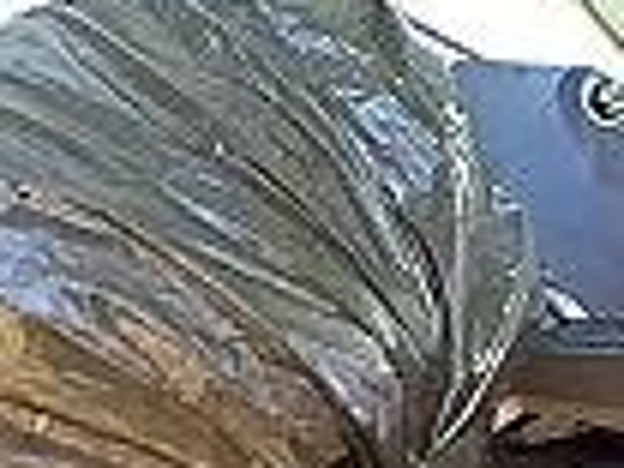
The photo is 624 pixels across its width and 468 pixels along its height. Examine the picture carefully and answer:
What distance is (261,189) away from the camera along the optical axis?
13.8 centimetres

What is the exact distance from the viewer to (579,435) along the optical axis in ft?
0.81

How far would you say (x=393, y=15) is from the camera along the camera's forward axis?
203 millimetres

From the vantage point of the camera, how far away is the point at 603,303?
55.6 cm

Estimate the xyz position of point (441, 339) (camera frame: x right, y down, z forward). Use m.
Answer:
(0.031, 0.025, 0.133)

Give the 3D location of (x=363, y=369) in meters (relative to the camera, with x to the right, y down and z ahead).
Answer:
(0.011, 0.029, 0.116)

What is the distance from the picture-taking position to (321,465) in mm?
115

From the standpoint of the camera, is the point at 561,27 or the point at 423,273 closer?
the point at 423,273

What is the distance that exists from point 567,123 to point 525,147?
0.216 ft

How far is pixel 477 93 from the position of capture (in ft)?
1.88

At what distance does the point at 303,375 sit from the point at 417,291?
0.04 metres

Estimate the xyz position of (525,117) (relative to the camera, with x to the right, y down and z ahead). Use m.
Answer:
(0.219, -0.121, 0.587)

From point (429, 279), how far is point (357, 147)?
4.3 centimetres

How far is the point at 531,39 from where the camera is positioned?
3.221 feet

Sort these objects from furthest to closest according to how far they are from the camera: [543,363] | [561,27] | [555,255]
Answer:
[561,27]
[555,255]
[543,363]

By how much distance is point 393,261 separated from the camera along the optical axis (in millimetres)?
136

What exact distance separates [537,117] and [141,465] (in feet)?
1.90

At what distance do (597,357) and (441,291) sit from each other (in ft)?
0.43

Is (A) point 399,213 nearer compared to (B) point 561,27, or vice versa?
(A) point 399,213

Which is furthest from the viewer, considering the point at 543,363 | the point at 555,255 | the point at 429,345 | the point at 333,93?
the point at 555,255

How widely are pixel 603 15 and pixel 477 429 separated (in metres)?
1.12

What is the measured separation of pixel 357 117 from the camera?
6.43 inches

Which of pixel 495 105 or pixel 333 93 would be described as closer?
pixel 333 93
